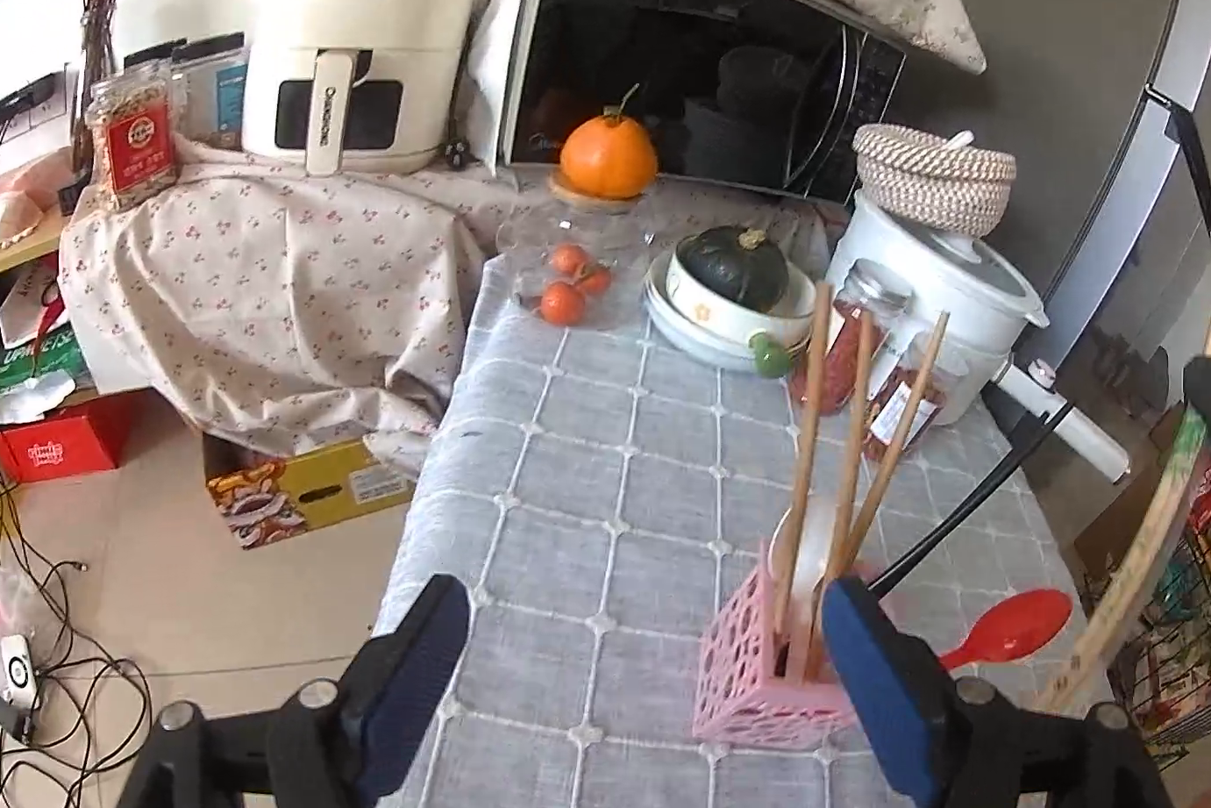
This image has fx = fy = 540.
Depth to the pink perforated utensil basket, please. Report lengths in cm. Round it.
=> 22
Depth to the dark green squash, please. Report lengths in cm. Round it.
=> 46
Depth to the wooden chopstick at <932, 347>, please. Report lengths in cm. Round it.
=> 21
